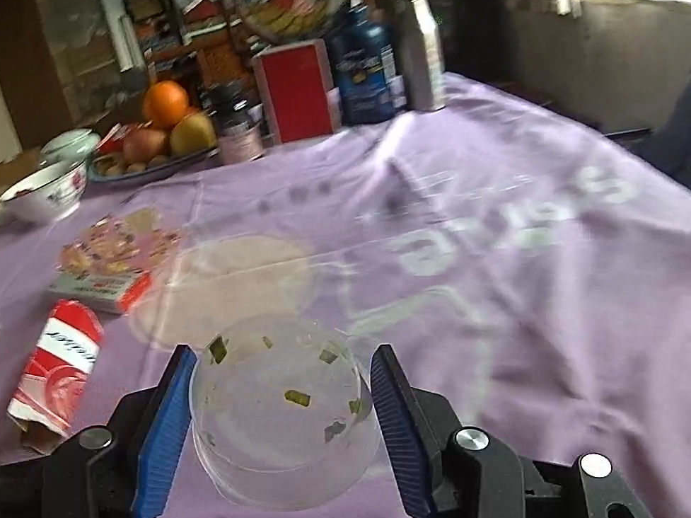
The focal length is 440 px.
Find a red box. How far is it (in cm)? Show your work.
Position in the image: (294, 90)
Edges: (262, 99), (332, 83)
Span in pixels = √((332 - 262)² + (99 - 83)²) = 72 px
Physical span ≈ 10.6 cm
Depth = focal length × physical span / span in pixels = 440 × 10.6 / 72 = 64.8 cm
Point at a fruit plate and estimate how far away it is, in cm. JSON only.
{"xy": [156, 160], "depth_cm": 64.8}
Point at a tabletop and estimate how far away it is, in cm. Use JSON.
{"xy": [566, 330], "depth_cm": 20.9}
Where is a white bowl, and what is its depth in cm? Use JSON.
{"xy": [43, 189], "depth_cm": 55.2}
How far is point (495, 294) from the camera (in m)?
0.256
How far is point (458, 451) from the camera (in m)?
0.070
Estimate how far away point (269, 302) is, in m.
0.310
